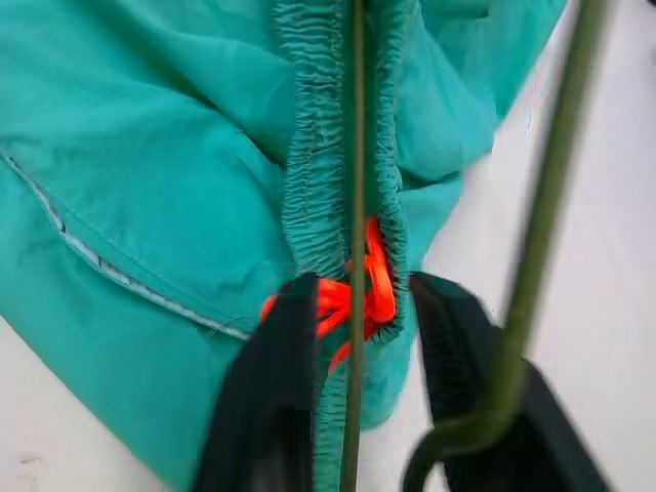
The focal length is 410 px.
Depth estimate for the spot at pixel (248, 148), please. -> approximately 0.15 m
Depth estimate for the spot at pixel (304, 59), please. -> approximately 0.11 m
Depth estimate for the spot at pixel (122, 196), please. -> approximately 0.13 m
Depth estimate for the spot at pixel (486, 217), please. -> approximately 0.23 m
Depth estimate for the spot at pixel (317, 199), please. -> approximately 0.12 m
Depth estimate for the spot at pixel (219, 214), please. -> approximately 0.14 m
